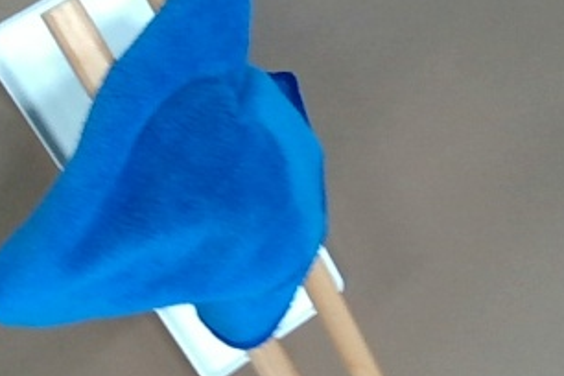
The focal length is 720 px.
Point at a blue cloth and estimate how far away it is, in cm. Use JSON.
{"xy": [185, 201], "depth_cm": 24.3}
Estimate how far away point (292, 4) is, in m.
0.412
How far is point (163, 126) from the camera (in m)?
0.248
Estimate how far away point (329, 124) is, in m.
0.435
